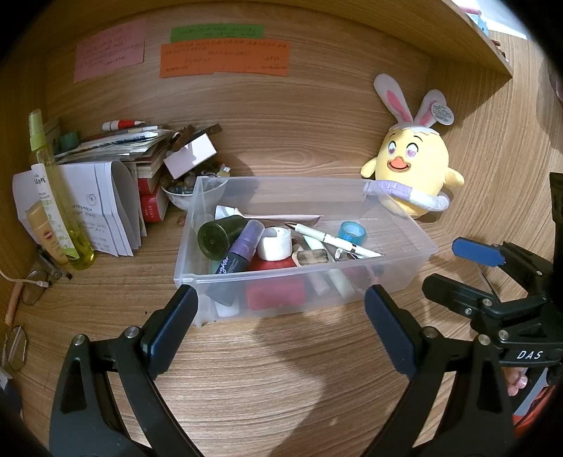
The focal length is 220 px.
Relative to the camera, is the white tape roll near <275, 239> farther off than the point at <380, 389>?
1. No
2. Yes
2. Yes
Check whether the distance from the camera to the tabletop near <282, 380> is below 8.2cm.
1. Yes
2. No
2. No
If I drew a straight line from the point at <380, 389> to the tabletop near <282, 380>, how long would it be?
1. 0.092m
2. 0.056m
1. 0.092m
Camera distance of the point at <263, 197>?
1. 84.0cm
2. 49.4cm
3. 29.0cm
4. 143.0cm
3. 29.0cm
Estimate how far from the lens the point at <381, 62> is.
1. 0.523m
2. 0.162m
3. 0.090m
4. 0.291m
4. 0.291m
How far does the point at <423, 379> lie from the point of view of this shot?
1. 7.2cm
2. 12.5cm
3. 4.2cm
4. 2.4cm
3. 4.2cm
